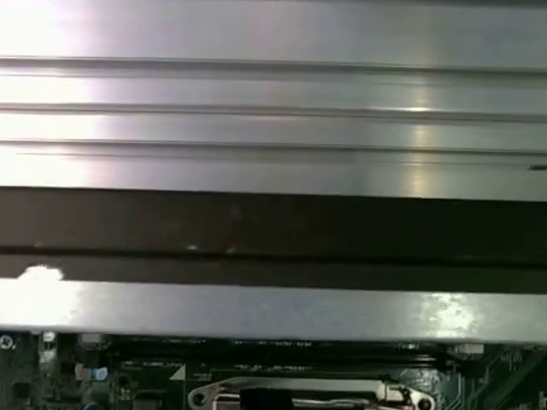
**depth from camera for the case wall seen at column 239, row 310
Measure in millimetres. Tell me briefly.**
Approximately 64 millimetres.

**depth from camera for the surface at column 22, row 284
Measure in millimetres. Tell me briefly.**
Approximately 61 millimetres.

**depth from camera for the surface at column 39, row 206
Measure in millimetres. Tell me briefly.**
Approximately 61 millimetres.

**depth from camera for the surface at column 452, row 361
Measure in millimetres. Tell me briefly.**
Approximately 206 millimetres.

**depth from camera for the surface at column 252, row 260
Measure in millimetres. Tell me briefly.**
Approximately 64 millimetres.

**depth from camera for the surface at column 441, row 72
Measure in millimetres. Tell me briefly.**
Approximately 250 millimetres.

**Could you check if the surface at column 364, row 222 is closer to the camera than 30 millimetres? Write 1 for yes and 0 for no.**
0

